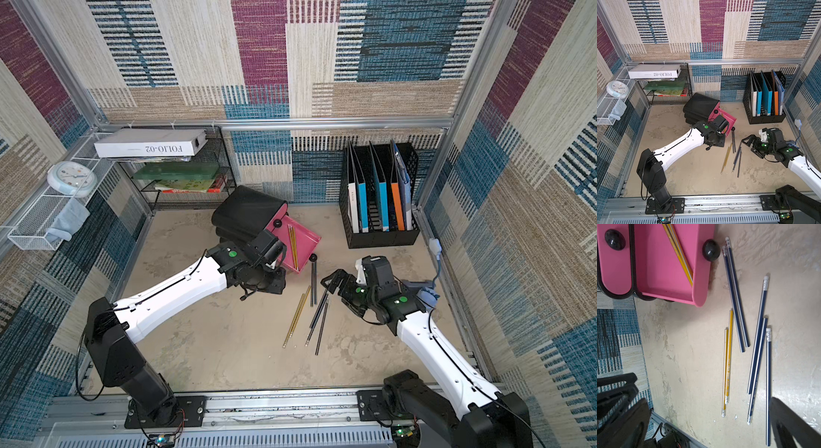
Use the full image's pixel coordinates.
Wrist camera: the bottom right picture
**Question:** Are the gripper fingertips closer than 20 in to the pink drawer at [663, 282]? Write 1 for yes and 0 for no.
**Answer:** 1

